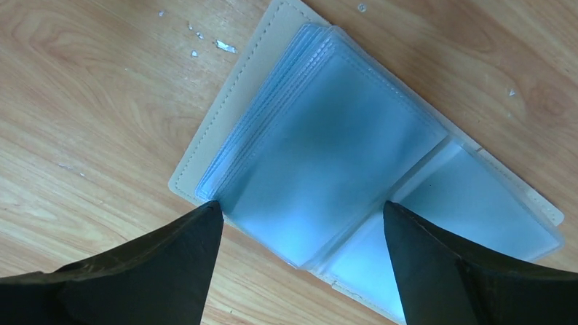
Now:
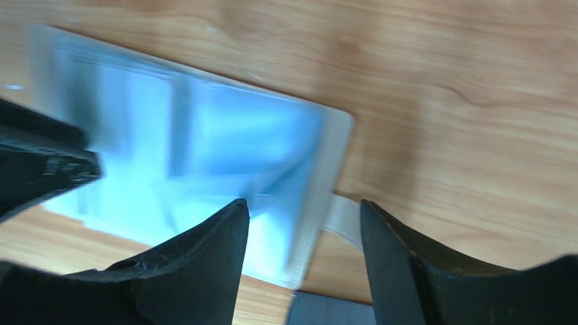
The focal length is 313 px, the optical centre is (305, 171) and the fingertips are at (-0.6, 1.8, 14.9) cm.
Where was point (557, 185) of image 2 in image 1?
out of view
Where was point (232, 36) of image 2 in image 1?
[528, 110]
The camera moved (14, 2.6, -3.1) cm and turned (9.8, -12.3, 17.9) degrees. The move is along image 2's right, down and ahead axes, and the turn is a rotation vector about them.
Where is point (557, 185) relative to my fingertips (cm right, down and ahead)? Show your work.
In image 1: out of view, so can't triangulate
Depth by eye ≈ 14.3 cm
Right of the camera ≈ 11.7 cm
Down from the camera ≈ 0.7 cm
Offset = (right, down, depth) − fingertips = (11.7, 0.7, 14.3) − (-0.6, 1.8, 14.9) = (12.3, -1.1, -0.6) cm
Would the fingertips close on that exact spot? no
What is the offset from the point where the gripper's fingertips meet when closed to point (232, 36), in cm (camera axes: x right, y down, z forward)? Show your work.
In image 1: (528, 110)
Lens distortion: small
Without the rotation = (528, 110) rotated by (-9.8, 12.3, -17.9) degrees = (607, 71)
Disparity in x = 607 − 232 = 375 px
Pixels from centre = 607 − 305 = 302 px
Depth = (focal length × move right − pixels from centre × move ahead) / disparity = (313 × 14 − 302 × (-3.1)) / 375 = (4382 − (-936.2)) / 375 = 5318.2 / 375 = 14.2 cm
Right of the camera = (x − centre x) × depth / focal length = (232 − 305) × 14.2 / 313 = -3.3 cm
Down from the camera = (y − centre y) × depth / focal length = (36 − 171) × 14.2 / 313 = -6.1 cm
Offset = (right, down, depth) − fingertips = (-3.3, -6.1, 14.2) − (-0.6, 1.8, 14.9) = (-2.7, -7.9, -0.7) cm
Would the fingertips close on that exact spot? no
